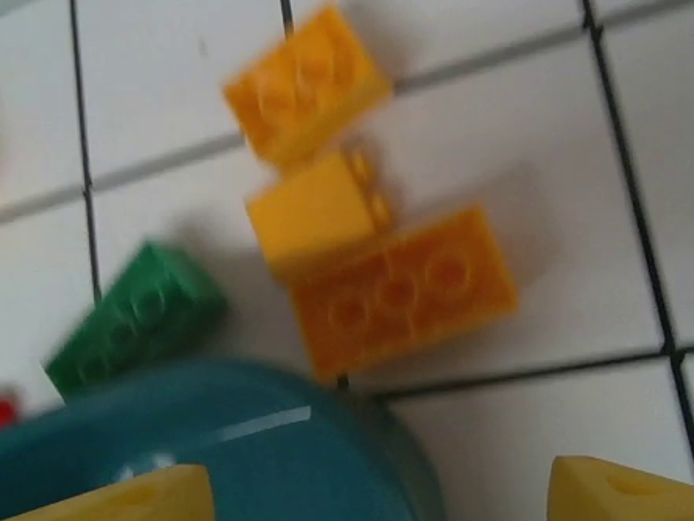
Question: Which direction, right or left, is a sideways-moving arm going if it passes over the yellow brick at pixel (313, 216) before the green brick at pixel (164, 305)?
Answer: Left.

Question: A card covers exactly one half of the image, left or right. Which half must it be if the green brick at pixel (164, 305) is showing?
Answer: Right.

